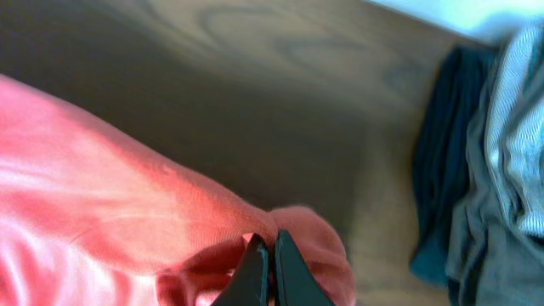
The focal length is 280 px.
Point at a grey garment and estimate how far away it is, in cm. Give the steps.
Pixel: (514, 120)
Opposite edges: (514, 37), (514, 223)
Size in the image = 223 - 37 = 186 px
True size: about 16.0 cm
Depth = focal length * true size / size in the image = 280 * 16.0 / 186 = 24.1 cm
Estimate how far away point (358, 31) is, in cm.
34.4
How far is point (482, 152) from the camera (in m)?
0.244
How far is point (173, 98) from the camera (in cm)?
32.5
